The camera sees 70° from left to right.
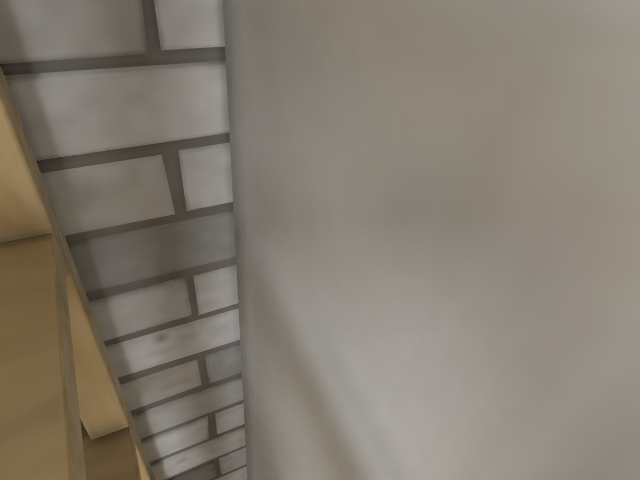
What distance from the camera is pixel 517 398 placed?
0.480 ft

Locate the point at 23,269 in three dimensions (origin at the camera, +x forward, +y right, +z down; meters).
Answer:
(0.292, -0.189, 0.019)

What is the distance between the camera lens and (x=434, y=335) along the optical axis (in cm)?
18.1

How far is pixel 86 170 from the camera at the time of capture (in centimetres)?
36.8

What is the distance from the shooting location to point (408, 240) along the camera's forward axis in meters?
0.182

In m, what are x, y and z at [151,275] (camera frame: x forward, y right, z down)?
(0.464, -0.170, 0.036)

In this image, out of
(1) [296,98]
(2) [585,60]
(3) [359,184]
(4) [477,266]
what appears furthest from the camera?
(1) [296,98]

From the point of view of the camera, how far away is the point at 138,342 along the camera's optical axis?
20.42 inches

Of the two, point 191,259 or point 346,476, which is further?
point 191,259

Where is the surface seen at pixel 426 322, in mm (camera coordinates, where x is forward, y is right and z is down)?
(184, 43, 33)

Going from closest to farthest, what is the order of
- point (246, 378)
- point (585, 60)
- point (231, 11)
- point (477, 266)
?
point (585, 60), point (477, 266), point (231, 11), point (246, 378)

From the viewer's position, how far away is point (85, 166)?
36.6 centimetres

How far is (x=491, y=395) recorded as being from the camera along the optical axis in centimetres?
15.8

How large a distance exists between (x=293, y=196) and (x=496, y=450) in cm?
18.1

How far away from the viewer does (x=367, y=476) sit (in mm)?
285

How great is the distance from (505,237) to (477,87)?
0.145ft

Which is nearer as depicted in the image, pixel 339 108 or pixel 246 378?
pixel 339 108

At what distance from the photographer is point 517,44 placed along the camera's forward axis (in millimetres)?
116

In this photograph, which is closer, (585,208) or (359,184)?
(585,208)

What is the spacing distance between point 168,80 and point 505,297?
304 mm

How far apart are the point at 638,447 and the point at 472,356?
0.057m

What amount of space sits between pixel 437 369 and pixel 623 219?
10.2 centimetres

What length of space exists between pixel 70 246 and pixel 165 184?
99mm
